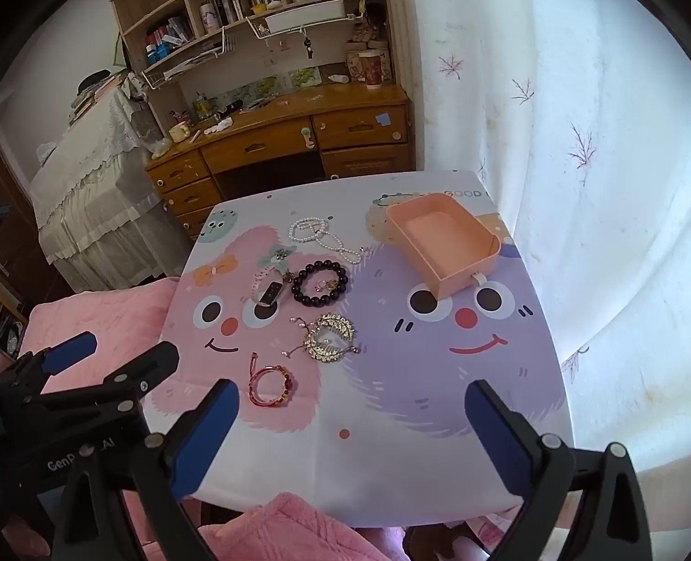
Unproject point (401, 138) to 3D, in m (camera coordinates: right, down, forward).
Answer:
(0.203, -0.533, 0.925)

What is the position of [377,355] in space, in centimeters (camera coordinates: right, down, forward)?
(4.2, 9.8, 35.7)

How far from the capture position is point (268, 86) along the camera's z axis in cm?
118.6

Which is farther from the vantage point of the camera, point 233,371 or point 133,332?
point 133,332

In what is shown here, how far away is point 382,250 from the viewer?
46.8cm

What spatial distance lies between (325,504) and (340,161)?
3.492ft

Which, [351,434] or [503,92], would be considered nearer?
[351,434]

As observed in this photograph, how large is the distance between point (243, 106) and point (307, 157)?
1.742 feet

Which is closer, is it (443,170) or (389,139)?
(443,170)

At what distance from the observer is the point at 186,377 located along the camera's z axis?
0.383 m

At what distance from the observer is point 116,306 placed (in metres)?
0.715

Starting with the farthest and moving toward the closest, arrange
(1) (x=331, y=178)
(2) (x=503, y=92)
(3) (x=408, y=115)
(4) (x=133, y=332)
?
1. (1) (x=331, y=178)
2. (3) (x=408, y=115)
3. (4) (x=133, y=332)
4. (2) (x=503, y=92)

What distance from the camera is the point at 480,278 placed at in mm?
363

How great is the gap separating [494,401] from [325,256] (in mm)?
419

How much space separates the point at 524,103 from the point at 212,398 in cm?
54.2

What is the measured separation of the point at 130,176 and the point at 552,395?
1667 mm

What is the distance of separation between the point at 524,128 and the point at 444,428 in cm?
49.0

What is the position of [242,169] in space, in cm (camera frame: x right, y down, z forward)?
(-50.2, -54.6, 122.0)

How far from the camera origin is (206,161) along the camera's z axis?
100.5 cm

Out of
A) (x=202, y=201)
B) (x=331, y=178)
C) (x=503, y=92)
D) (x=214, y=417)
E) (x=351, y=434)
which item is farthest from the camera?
(x=202, y=201)

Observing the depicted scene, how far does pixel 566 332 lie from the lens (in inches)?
11.06

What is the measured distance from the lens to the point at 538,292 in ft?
1.186

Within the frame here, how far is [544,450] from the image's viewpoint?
0.182 feet
